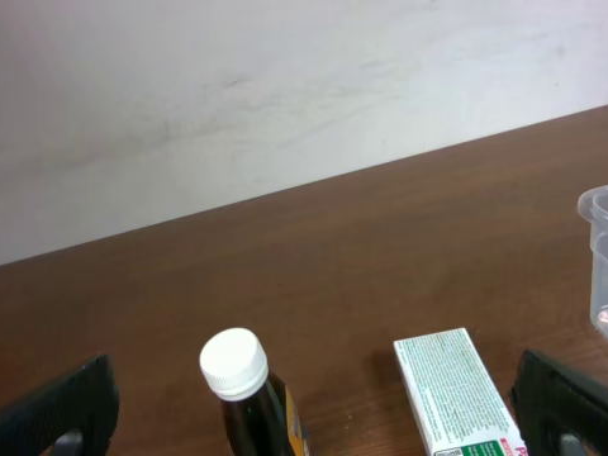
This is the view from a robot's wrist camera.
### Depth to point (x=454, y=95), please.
598 millimetres.

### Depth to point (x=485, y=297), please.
341 millimetres.

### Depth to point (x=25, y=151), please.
601 millimetres.

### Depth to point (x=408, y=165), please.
610 millimetres.

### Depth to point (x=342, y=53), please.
562 millimetres.

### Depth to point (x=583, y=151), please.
512 millimetres.

